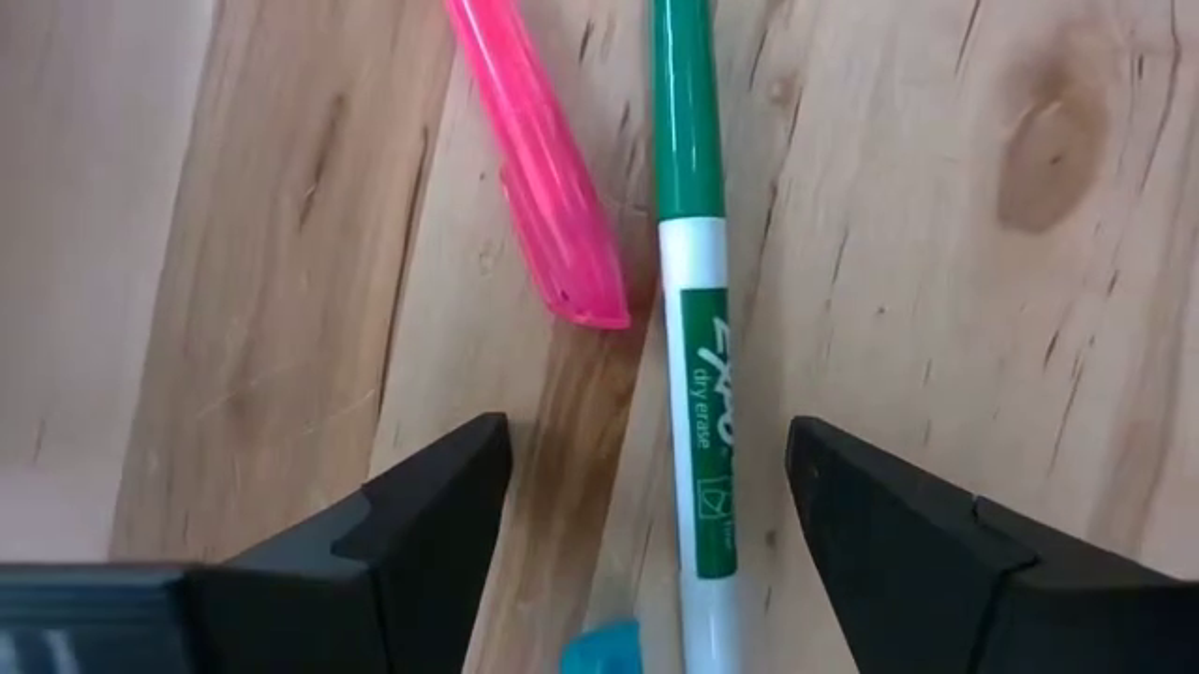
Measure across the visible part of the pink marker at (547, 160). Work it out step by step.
Real size ≈ 1.4 cm
Edges: (501, 176), (578, 150)
Size in the image = √((578 − 501)² + (176 − 150)²) = 81 px
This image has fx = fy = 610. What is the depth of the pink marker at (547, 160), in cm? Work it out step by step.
Depth = focal length × real size / size in the image = 610 × 1.4 / 81 = 10.5 cm
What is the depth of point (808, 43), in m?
0.109
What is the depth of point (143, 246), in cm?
10.8
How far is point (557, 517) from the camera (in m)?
0.111
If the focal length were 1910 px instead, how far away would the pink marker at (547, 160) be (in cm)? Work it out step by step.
Depth = focal length × real size / size in the image = 1910 × 1.4 / 81 = 33.0 cm
